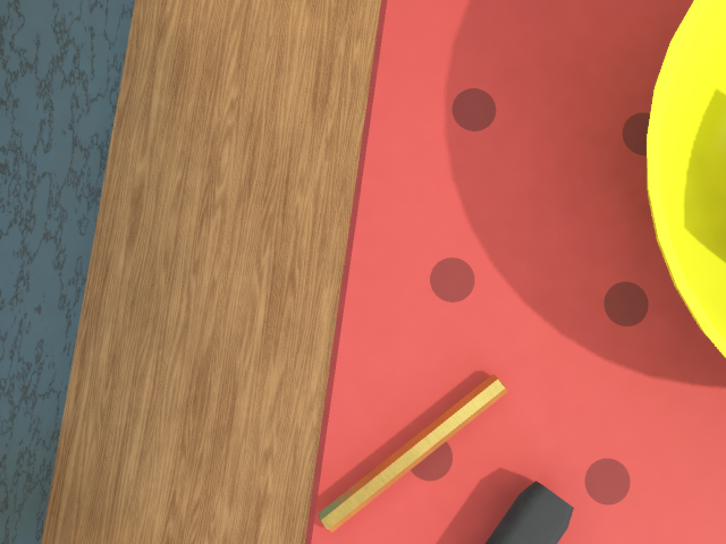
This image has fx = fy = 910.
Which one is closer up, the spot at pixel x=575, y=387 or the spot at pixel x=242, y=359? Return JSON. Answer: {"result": "spot at pixel x=575, y=387"}
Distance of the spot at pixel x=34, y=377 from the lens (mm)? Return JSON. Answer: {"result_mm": 1059}
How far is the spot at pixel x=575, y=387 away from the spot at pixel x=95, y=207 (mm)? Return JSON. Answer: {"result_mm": 1016}
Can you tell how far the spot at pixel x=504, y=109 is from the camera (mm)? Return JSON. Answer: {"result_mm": 297}
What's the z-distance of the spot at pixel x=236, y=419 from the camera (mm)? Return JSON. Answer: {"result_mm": 1192}
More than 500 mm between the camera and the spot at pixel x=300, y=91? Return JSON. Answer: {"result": true}
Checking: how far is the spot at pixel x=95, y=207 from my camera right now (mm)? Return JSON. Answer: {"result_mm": 1204}
